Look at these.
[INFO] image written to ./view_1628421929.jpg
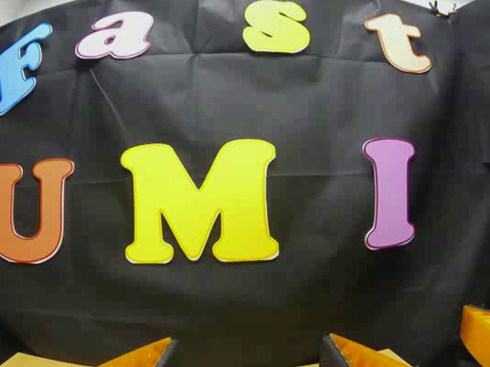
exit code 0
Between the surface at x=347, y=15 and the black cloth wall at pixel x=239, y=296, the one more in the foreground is the black cloth wall at pixel x=239, y=296.
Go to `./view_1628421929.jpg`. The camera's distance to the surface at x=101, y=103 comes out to 62.5 centimeters.
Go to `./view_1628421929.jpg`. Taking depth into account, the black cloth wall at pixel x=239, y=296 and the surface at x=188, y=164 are 33.8 centimeters apart.
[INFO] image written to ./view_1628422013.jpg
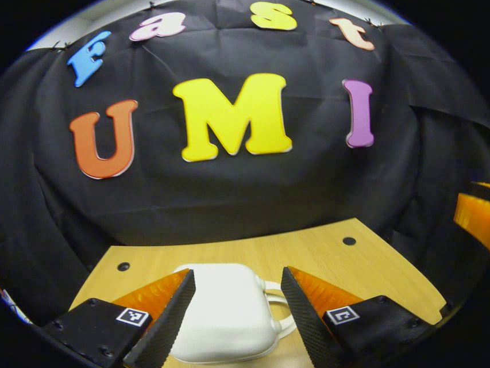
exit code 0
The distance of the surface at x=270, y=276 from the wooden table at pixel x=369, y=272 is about 31.5 centimeters.
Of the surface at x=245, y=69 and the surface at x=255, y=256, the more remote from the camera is the surface at x=255, y=256.
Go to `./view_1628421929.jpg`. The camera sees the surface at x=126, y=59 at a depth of 64.7 centimeters.
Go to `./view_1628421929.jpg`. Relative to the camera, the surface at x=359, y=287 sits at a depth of 59.9 centimeters.
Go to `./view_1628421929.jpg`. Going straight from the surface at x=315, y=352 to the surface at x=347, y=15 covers 107.5 centimeters.
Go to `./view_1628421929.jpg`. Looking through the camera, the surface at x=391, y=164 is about 63.4 centimeters away.
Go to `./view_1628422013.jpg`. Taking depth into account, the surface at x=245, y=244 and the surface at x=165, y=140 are 48.2 centimeters apart.
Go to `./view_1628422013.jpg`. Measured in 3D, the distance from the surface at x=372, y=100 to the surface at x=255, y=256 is 79.1 centimeters.
